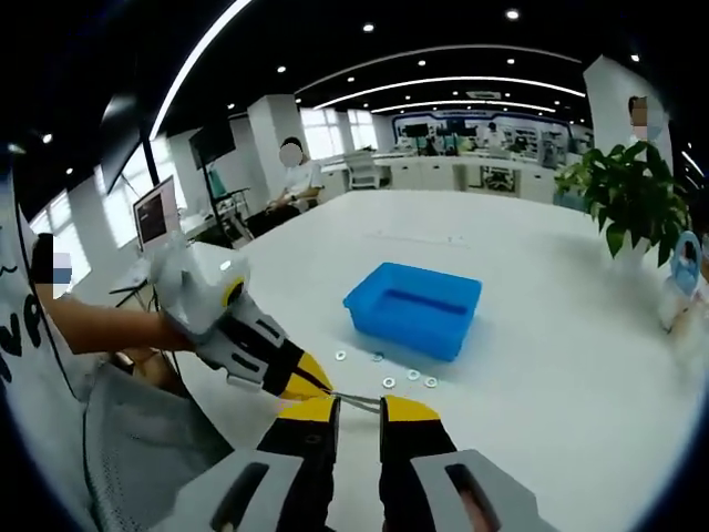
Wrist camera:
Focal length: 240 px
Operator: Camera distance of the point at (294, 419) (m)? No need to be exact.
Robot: 0.08 metres
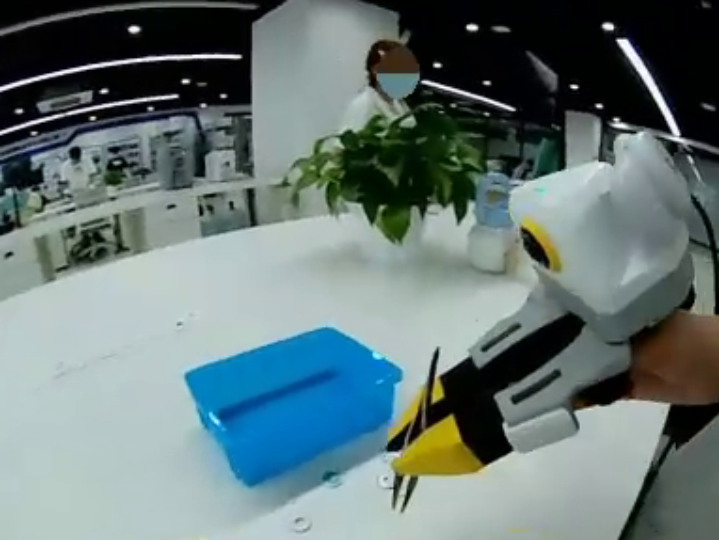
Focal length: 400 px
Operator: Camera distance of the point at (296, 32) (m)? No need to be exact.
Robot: 2.77 metres
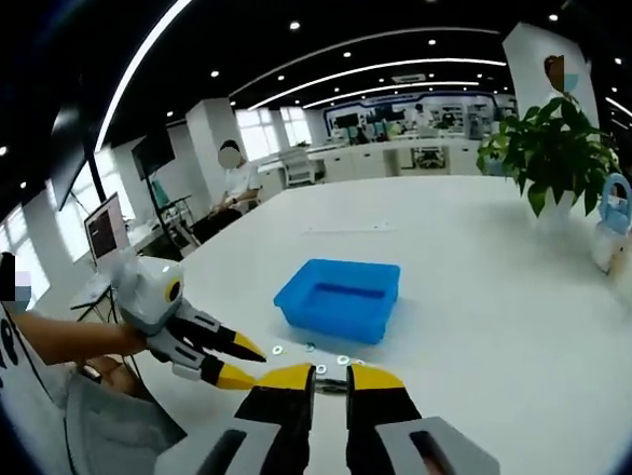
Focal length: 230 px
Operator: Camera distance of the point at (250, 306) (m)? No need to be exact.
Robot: 0.42 metres
